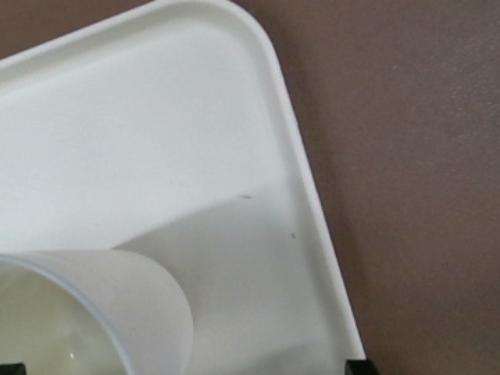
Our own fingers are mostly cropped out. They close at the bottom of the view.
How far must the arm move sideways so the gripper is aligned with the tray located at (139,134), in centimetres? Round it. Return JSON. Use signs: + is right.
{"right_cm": -2}
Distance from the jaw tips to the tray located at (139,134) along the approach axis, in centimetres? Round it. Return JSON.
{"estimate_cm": 5}
